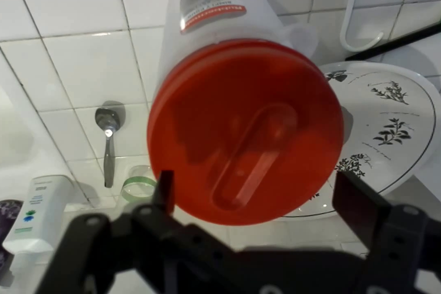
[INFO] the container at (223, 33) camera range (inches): 6.9
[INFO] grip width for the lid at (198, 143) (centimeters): 11.2
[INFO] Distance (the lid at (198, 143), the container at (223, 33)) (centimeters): 6.6
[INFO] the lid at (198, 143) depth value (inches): 6.7
